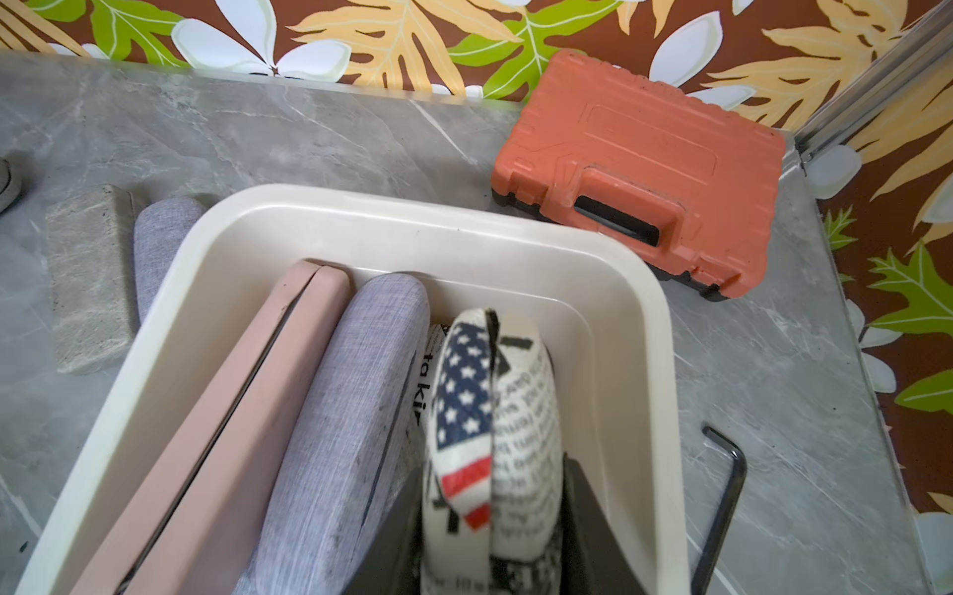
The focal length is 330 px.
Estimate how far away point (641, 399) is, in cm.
14.7
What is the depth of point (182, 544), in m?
0.117
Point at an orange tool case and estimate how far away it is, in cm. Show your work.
Location: (623, 159)
Edge pixels: (520, 118), (770, 227)
Apparent size = √((770 - 520)² + (227 - 118)²) = 273 px
True size ≈ 25.9 cm
Depth = focal length · true size / apparent size = 330 · 25.9 / 273 = 31.3 cm
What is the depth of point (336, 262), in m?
0.200
